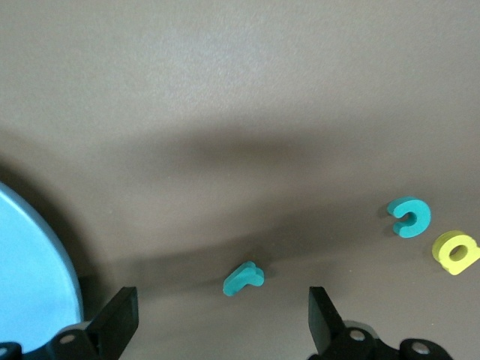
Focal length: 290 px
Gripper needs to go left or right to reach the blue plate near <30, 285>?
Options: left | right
left
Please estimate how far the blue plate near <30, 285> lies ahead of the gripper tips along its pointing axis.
1.3 centimetres.
